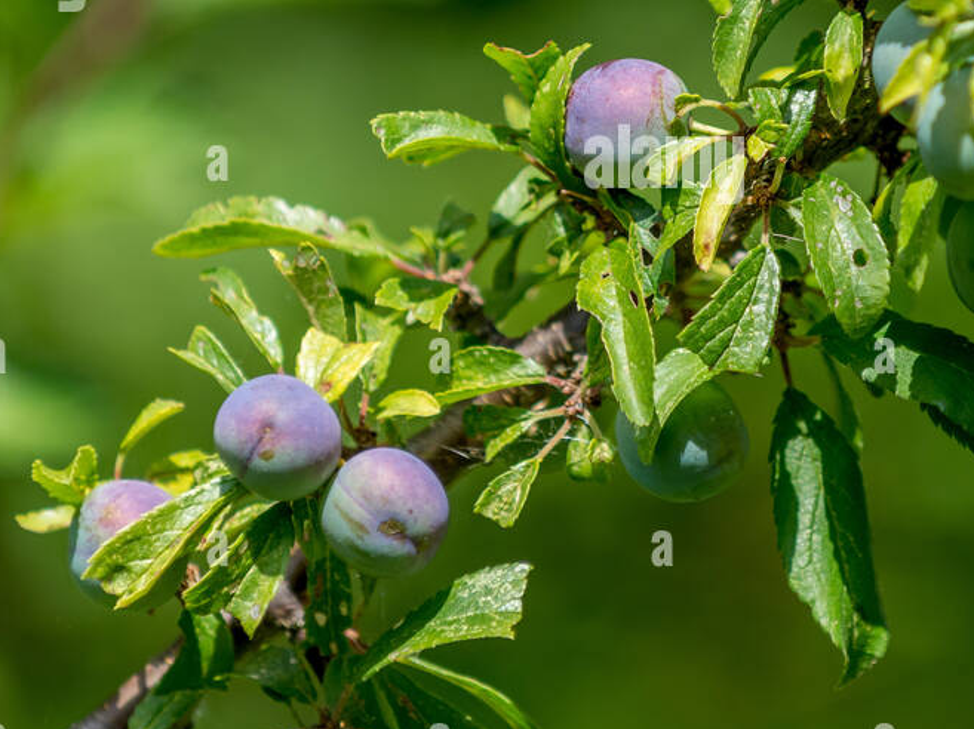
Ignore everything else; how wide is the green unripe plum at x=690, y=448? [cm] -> ~1.7 cm.
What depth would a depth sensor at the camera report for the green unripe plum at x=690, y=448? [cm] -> ~30.9 cm.
